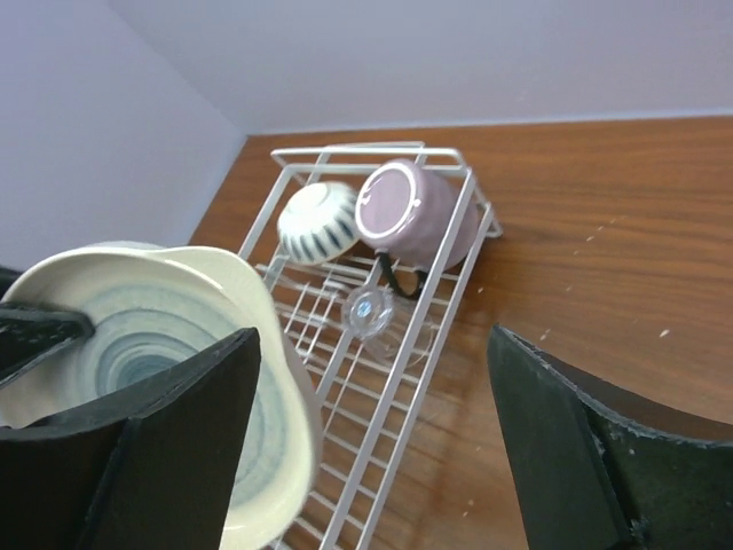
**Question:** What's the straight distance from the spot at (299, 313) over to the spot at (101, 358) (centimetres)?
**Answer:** ~34.4 cm

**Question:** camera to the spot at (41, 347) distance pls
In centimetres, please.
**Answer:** Close to 22.9 cm.

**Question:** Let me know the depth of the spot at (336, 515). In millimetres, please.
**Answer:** Looks like 338 mm.

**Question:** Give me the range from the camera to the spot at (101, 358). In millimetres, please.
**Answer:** 243 mm.

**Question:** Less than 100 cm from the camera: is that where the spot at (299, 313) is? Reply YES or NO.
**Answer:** YES

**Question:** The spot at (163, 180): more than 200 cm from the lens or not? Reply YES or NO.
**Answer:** NO

